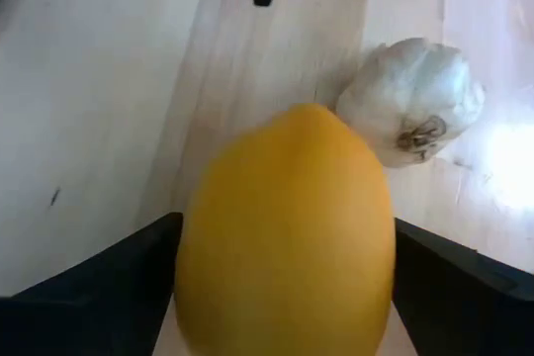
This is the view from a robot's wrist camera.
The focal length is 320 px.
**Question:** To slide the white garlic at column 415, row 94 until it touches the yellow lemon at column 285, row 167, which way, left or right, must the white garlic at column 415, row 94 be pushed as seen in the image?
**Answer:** Left.

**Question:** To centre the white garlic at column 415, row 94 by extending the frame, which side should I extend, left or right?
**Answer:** Right.

